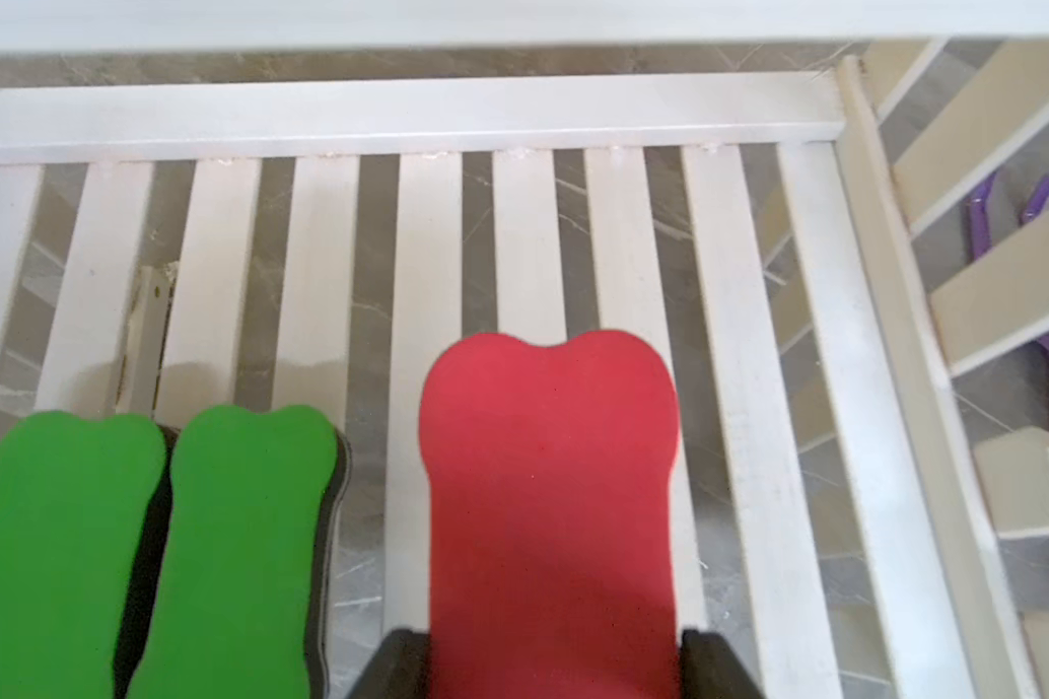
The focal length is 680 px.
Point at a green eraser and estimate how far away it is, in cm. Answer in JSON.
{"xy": [229, 686], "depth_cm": 14.0}
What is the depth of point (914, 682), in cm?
16.5
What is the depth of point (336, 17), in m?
0.05
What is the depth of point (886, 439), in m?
0.19
